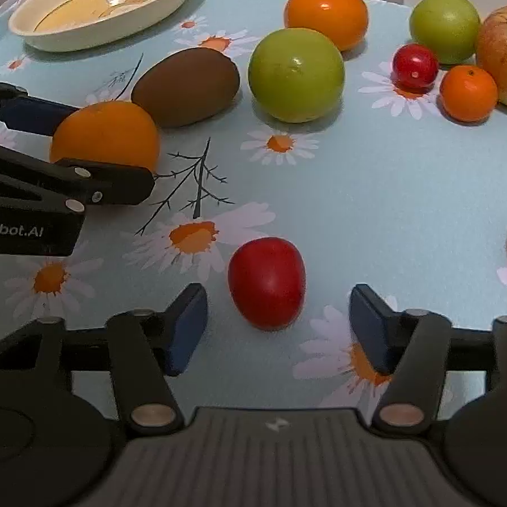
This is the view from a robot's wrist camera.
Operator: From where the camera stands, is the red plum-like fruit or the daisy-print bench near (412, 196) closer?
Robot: the red plum-like fruit
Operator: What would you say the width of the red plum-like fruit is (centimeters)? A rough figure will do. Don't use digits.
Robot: three centimetres
